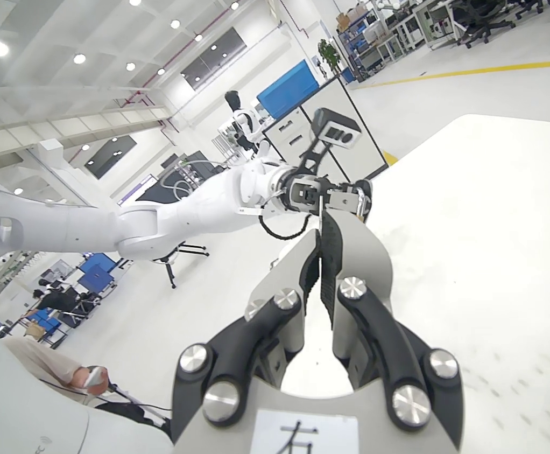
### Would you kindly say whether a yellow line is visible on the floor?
Yes, a yellow line is visible on the floor in the background.

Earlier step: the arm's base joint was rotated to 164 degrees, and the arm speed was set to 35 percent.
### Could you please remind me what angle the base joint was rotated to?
164 degrees

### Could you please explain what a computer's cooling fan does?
It moves air through the computer to carry heat away from its parts.

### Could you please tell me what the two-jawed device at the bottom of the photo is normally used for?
It is normally used for gripping and holding objects.

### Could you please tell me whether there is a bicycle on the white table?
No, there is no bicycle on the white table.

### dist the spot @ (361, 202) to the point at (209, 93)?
734 centimeters

